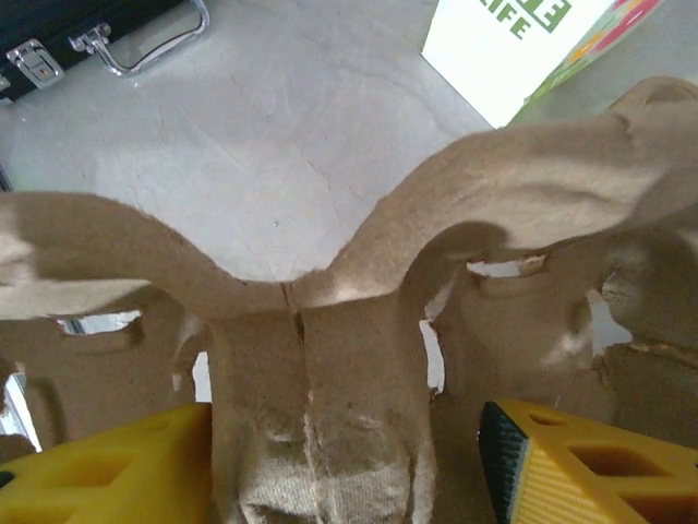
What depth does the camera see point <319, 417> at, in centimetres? 6.3 cm
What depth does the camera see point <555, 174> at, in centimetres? 6.2 cm
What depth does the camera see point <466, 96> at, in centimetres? 39.7 cm
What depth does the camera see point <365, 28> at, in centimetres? 41.2 cm
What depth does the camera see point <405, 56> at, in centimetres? 40.8 cm
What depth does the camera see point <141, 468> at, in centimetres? 6.4 cm
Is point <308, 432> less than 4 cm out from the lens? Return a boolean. false
